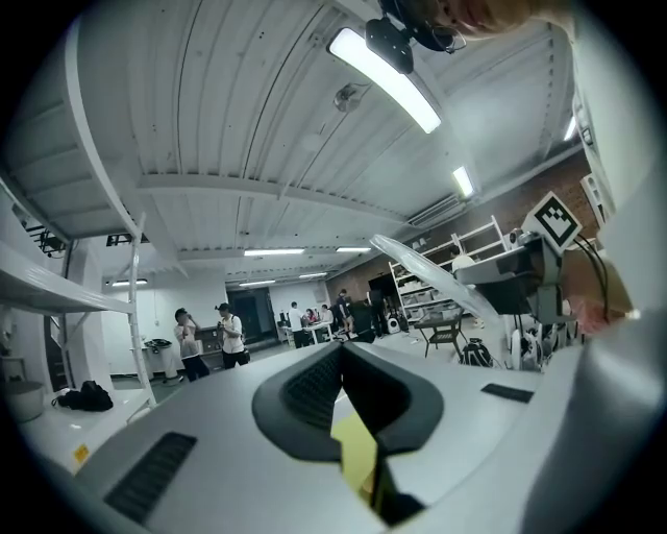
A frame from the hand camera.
> What's the range from the camera to the spot at pixel x=385, y=162? Use centimeters. Don't use digits.
one hundred ninety-two centimetres
> is the camera less than 600 centimetres away from the spot at pixel x=435, y=259
Return a boolean.
true
> Distance of the spot at pixel x=406, y=302 relative to the spot at pixel x=347, y=140? Use centimeters. Don't use digits.
four hundred twenty-one centimetres
> Which of these is closer to the viewer: the spot at pixel x=274, y=207 or the spot at pixel x=406, y=302?
the spot at pixel x=274, y=207
> Estimate how far from the lens the spot at pixel x=347, y=140 is. Use centimeters. Don't use digits.
one hundred forty-nine centimetres
